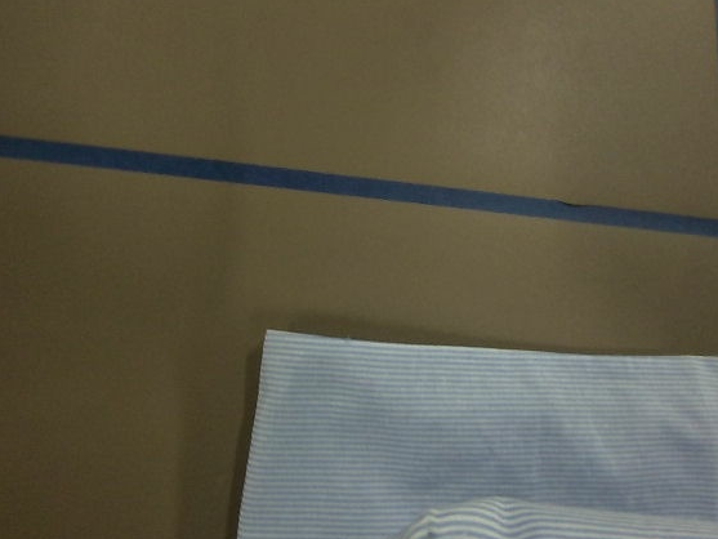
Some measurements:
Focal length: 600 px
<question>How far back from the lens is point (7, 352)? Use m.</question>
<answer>0.261 metres.</answer>
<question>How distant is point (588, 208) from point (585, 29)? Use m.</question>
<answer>0.101 metres.</answer>
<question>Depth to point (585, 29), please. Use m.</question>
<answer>0.323 metres.</answer>
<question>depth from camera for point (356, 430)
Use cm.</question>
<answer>26.4 centimetres.</answer>
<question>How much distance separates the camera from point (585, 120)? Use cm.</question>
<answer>31.4 centimetres.</answer>
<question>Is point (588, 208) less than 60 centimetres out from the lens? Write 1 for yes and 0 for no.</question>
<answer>1</answer>
